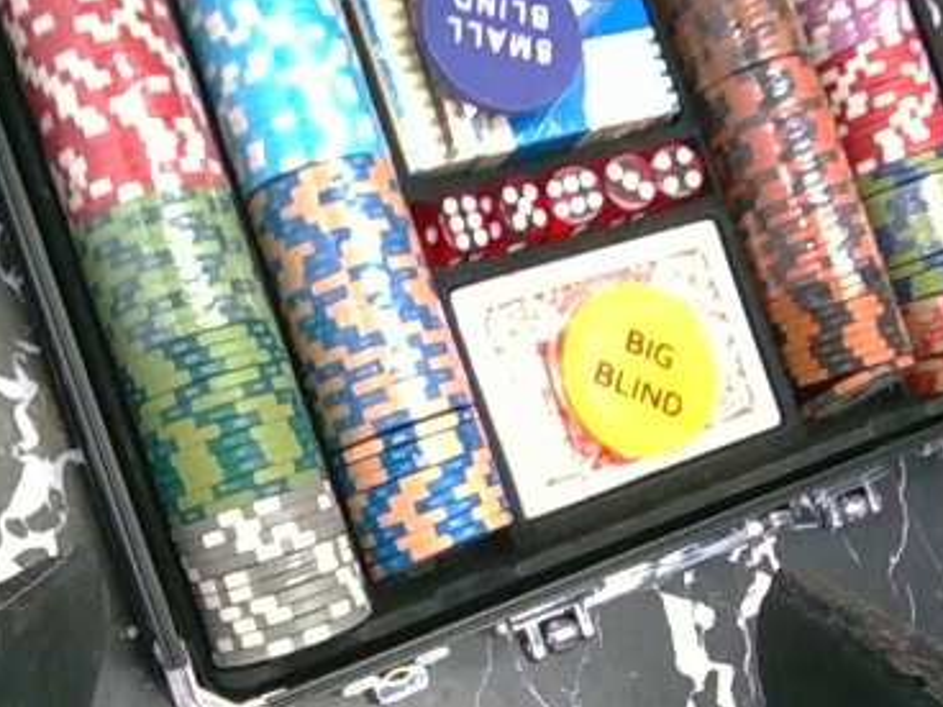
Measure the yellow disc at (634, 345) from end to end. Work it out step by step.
True size ~ 4.8 cm
Opposite edges: (625, 286), (653, 456)
Apparent size = sqrt((653 - 625)**2 + (456 - 286)**2) = 172 px
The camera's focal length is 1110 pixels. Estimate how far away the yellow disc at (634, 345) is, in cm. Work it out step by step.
Depth = focal length * true size / apparent size = 1110 * 4.8 / 172 = 31.0 cm
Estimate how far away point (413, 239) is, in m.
0.28
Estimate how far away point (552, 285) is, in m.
0.31
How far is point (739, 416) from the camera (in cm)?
32.7
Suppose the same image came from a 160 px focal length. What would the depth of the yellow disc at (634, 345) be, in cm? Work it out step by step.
Depth = focal length * true size / apparent size = 160 * 4.8 / 172 = 4.5 cm
